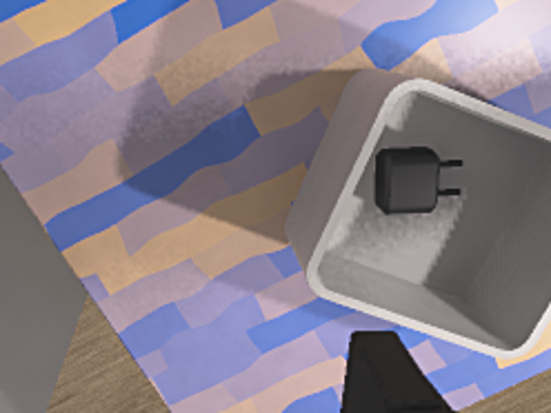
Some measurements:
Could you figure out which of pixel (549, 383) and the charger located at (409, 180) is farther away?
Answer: pixel (549, 383)
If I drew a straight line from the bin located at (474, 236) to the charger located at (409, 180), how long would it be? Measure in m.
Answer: 0.079 m
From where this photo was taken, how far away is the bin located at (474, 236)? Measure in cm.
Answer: 41.9 cm
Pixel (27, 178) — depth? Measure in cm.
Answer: 36.1 cm
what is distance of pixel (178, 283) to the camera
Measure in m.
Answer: 0.400 m
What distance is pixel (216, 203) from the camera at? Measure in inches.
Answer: 15.2 in
